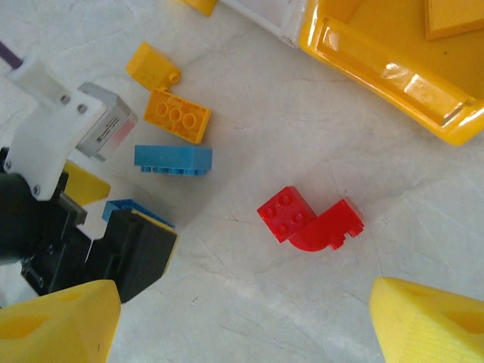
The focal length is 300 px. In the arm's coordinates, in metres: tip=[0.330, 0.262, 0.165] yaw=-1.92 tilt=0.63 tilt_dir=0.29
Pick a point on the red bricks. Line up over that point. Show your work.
Red bricks: pixel (308, 218)
Going straight down, the gripper lands at: (312, 238)
Gap right in the picture ≈ -0.005 m
Gap up in the picture ≈ 0.013 m
Picture right, in the arm's axes = (cos(yaw), sin(yaw)) = (cos(-1.92), sin(-1.92)) = (-0.342, -0.940)
Picture up, in the arm's axes = (-sin(yaw), cos(yaw)) = (0.940, -0.342)
Move = gap right · picture right + gap up · picture up = -0.005 · (-0.342, -0.940) + 0.013 · (0.940, -0.342) = (0.014, 0.000) m
Goal = tip + move = (0.330, 0.262) + (0.014, 0.000) = (0.344, 0.262) m
Length of the move = √(0.014² + 0.000²) = 0.014 m
Lined up already (within 0.02 m)? 0.014 < 0.02, so yes
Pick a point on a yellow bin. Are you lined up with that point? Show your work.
Yellow bin: pixel (386, 76)
Going straight down, the gripper lands at: (312, 238)
Gap right in the picture ≈ 0.048 m
Gap up in the picture ≈ 0.100 m
Picture right, in the arm's axes = (cos(yaw), sin(yaw)) = (cos(-1.92), sin(-1.92)) = (-0.342, -0.940)
Picture up, in the arm's axes = (-sin(yaw), cos(yaw)) = (0.940, -0.342)
Move = gap right · picture right + gap up · picture up = 0.048 · (-0.342, -0.940) + 0.100 · (0.940, -0.342) = (0.078, -0.079) m
Goal = tip + move = (0.330, 0.262) + (0.078, -0.079) = (0.408, 0.183) m
Length of the move = √(0.078² + (-0.079)²) = 0.111 m
Lined up (within 0.02 m)? 0.111 ≥ 0.02, so no
